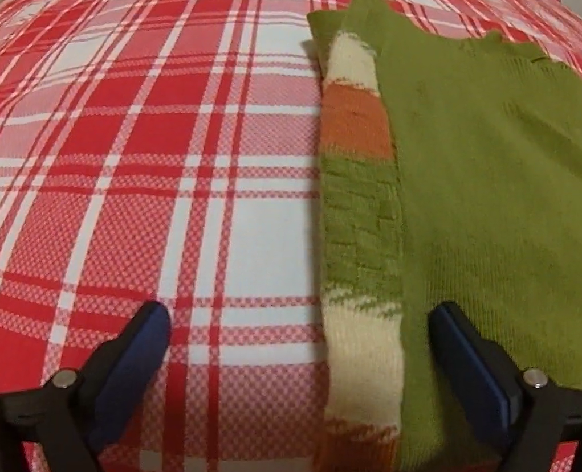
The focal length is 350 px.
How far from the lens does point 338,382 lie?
85 mm

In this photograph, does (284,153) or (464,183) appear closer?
(464,183)

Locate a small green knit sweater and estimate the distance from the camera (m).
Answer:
(524, 197), 0.124 m

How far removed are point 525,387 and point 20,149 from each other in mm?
247

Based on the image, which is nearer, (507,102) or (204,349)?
(204,349)

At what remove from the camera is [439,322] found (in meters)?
0.096

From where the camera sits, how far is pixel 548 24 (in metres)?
0.397

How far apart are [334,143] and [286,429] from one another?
0.096 metres

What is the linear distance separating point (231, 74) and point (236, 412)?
18.0cm

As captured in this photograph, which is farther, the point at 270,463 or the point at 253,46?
the point at 253,46

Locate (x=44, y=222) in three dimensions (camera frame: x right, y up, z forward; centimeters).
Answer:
(-11.0, 0.4, 12.7)

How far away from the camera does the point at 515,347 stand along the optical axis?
93mm

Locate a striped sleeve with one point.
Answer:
(361,220)

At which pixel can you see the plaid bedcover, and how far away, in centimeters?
[78,163], 14.7 centimeters

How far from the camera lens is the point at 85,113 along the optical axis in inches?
6.64

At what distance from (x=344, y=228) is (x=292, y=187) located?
4.8 centimetres

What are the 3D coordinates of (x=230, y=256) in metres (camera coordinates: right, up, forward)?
(-0.022, -0.008, 0.126)

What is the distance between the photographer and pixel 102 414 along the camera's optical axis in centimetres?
6.5

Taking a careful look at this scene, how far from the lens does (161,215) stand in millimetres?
134

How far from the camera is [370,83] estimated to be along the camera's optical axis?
0.138m
